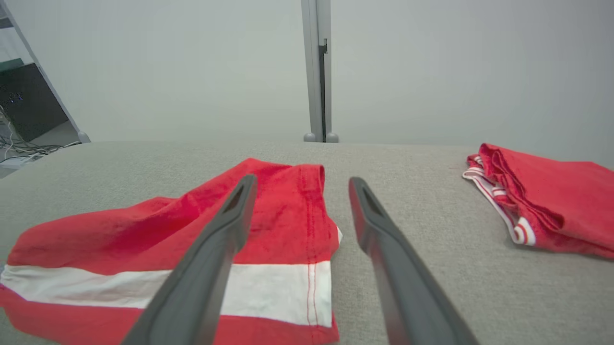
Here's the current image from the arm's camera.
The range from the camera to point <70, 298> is 177 mm.
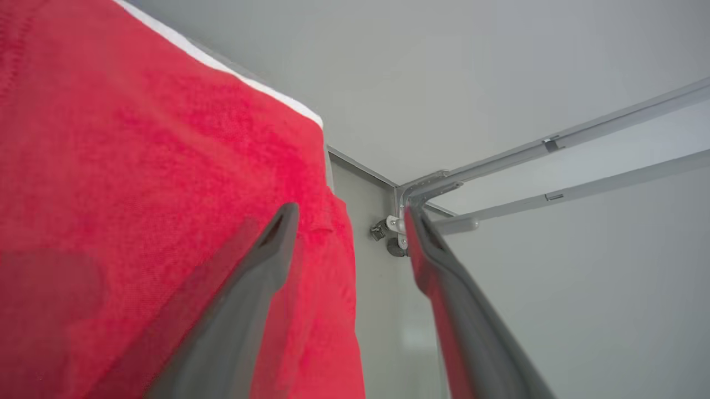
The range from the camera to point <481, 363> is 54 mm.
